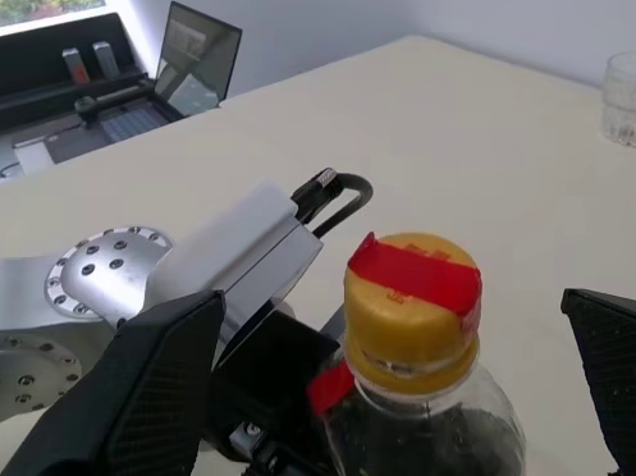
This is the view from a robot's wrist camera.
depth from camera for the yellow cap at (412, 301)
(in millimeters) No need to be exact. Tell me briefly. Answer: About 99 mm from the camera.
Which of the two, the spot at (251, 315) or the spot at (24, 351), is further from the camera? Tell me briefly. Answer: The farther one is the spot at (24, 351).
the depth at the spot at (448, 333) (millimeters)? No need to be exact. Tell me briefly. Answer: Approximately 97 mm.
